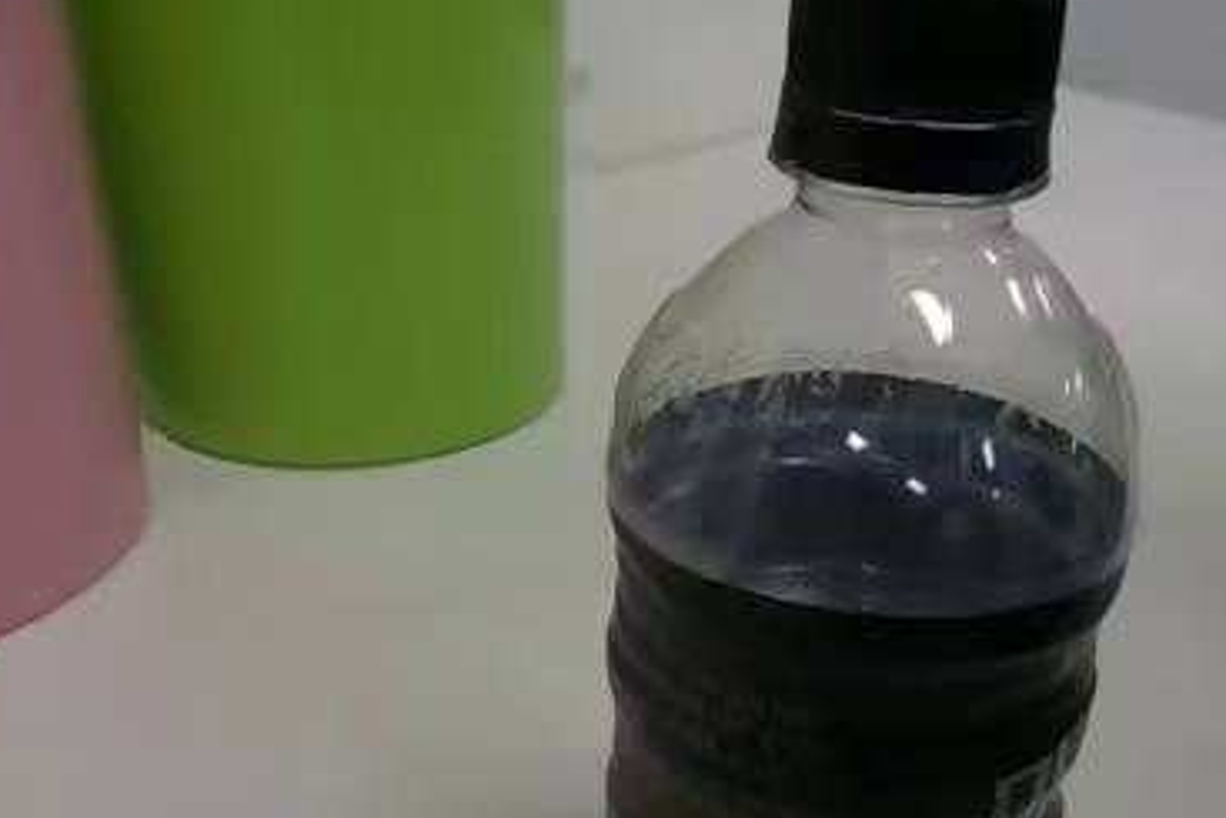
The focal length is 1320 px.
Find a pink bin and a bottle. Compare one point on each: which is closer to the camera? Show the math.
Pink bin: at (45, 435), depth ≈ 32.9 cm
Bottle: at (873, 515), depth ≈ 14.4 cm
Comparison: 14.4 < 32.9
Closer to the camera: bottle
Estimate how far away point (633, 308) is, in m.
0.550
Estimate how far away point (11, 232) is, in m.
0.306
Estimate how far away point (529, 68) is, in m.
0.397
